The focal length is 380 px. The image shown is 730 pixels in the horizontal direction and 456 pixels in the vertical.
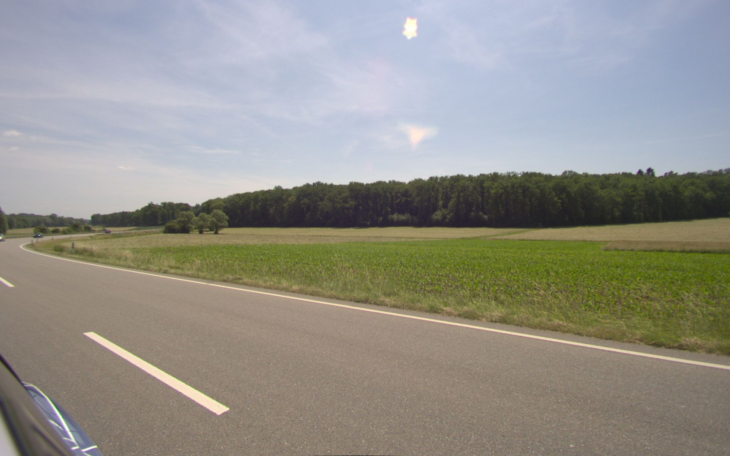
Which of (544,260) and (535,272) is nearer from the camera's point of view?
(535,272)

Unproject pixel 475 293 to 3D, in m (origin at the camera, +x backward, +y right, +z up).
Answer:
(-16.23, 4.95, -2.78)

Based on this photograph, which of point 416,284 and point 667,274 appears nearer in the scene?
point 416,284

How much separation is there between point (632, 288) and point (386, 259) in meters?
19.2

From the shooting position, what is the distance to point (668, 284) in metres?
17.3

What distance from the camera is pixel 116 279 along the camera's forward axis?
13.3 m

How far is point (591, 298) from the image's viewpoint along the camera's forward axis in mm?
14481

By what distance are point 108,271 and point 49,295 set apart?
7272 mm

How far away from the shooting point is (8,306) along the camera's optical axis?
8.10 meters

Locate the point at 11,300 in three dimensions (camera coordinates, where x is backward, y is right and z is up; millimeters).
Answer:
(-8920, -8173, -1683)

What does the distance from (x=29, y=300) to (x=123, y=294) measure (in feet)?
6.18

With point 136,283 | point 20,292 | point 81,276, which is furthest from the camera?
point 81,276

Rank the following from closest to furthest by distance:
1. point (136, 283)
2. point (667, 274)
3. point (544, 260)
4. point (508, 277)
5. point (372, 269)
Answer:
point (136, 283)
point (508, 277)
point (667, 274)
point (372, 269)
point (544, 260)

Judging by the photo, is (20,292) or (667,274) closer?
(20,292)

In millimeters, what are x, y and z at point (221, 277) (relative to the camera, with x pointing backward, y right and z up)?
(-13074, -4754, -1710)

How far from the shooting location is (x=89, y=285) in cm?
1145

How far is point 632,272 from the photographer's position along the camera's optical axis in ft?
70.3

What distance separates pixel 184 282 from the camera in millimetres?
11851

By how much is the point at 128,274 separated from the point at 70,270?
13.9 feet

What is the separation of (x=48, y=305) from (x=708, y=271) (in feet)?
97.6

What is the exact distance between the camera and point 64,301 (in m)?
8.67

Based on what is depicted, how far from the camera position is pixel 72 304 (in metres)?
8.32

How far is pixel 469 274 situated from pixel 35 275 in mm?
19913
